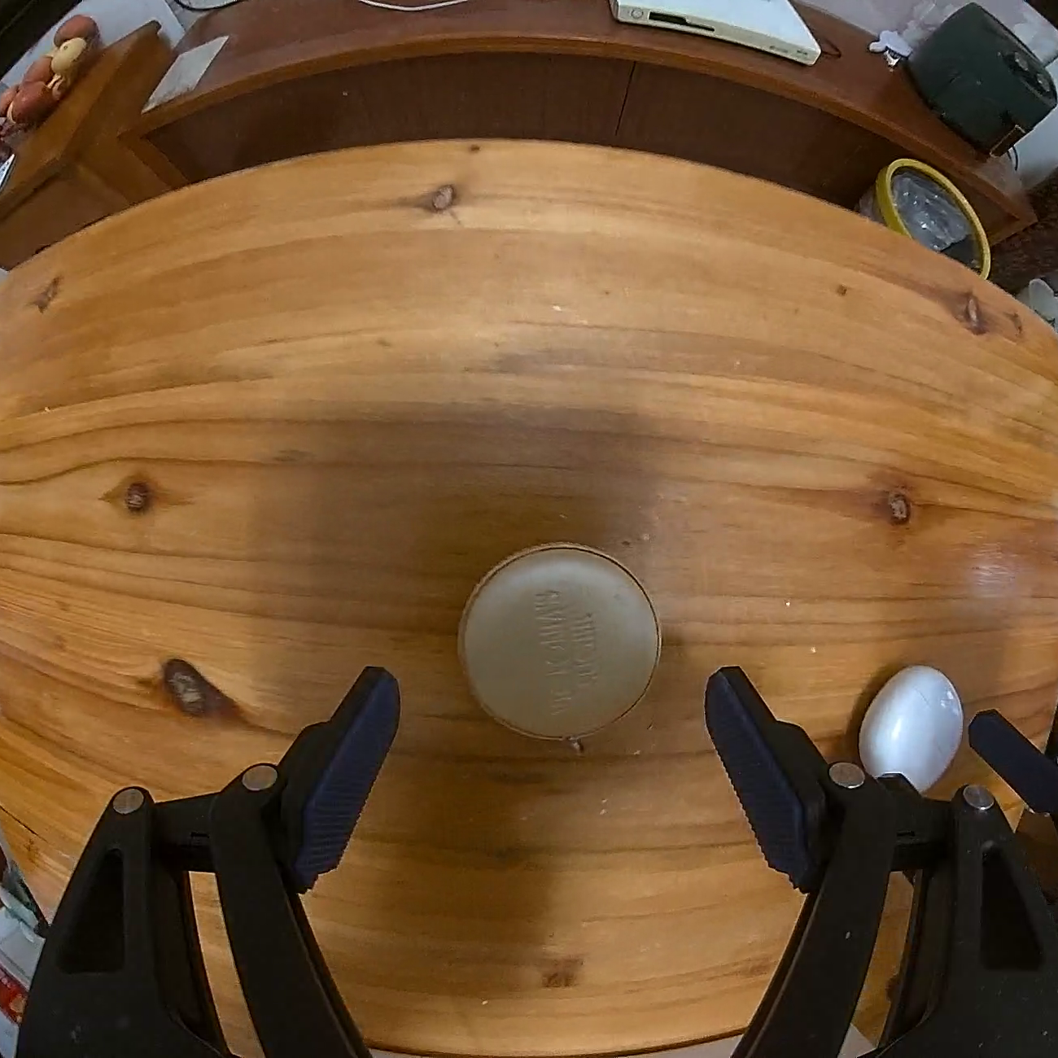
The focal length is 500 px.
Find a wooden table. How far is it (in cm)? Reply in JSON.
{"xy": [464, 341], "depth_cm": 13.6}
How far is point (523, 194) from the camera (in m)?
0.134
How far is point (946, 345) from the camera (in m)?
0.146
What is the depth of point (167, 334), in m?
0.128
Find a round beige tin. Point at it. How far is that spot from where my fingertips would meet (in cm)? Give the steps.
Where the fingertips would meet: pixel (547, 674), depth ≈ 13.1 cm
Round beige tin: pixel (557, 639), depth ≈ 12.4 cm
Ahead = object depth − fingertip depth = 12.4 − 13.1 = -0.7 cm
Right of the fingertips ≈ 0.3 cm
Down from the fingertips ≈ -1.1 cm
Distance = √(ahead² + right² + down²) = √((-0.7)² + 0.3² + (-1.1)²) = 1.3 cm
